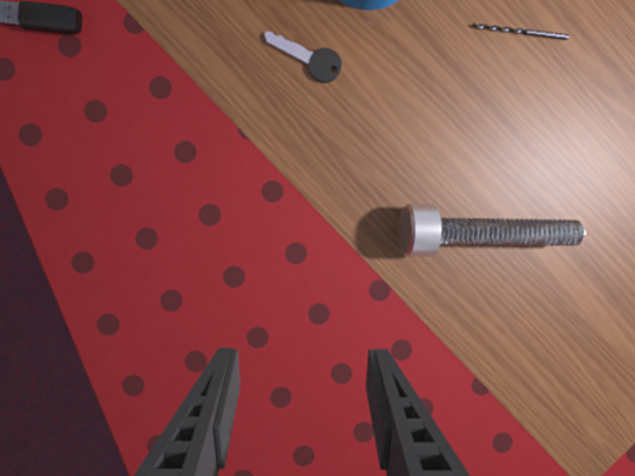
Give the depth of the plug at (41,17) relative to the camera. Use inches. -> I'd estimate 9.1 inches.
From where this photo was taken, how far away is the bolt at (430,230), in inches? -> Roughly 9.3 inches from the viewpoint.
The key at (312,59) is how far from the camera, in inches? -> Depth: 9.8 inches.
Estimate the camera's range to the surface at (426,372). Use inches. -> 10.8 inches.
